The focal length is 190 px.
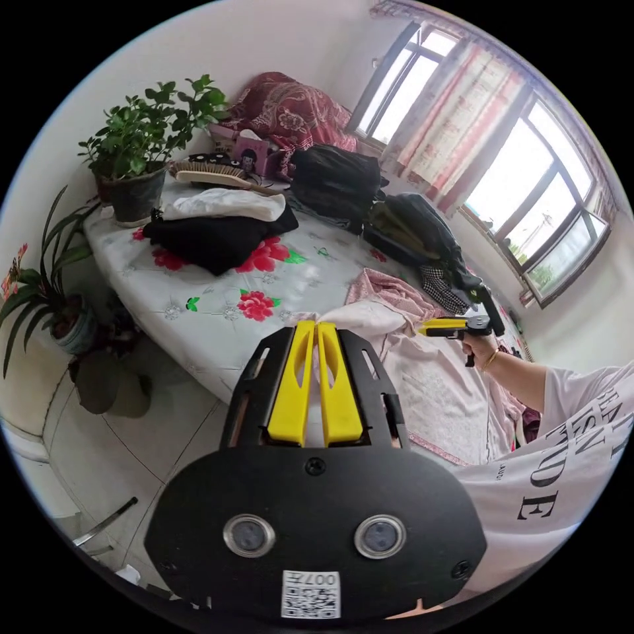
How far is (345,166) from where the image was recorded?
0.504m

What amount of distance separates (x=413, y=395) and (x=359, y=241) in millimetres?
582

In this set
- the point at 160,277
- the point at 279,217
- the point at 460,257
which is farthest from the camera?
the point at 460,257

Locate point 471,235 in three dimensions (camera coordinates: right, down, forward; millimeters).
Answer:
(1407, -800, 1256)

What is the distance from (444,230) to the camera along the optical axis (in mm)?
532

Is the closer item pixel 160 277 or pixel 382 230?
pixel 160 277

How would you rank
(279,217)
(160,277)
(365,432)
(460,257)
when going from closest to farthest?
(365,432) < (160,277) < (279,217) < (460,257)

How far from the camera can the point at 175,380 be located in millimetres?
834

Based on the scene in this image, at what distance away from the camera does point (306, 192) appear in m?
0.579

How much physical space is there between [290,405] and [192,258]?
0.411 m

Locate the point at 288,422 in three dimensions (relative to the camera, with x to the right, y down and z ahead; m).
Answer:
(-0.012, 0.038, 0.064)

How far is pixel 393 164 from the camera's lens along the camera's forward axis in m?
1.134

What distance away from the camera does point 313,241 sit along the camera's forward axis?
1.831 feet

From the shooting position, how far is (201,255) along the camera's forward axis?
0.329 m

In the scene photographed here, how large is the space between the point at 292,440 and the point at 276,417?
0.036 feet

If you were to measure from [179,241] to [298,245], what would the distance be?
320 millimetres

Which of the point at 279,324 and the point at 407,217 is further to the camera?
the point at 407,217

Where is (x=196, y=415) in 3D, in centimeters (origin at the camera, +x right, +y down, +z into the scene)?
(-66.2, 50.1, 80.0)

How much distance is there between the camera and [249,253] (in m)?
0.378

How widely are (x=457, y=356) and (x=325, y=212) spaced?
708 mm

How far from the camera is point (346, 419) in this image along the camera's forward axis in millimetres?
66

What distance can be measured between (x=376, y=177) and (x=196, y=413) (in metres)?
1.381

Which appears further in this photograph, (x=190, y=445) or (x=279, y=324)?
(x=190, y=445)
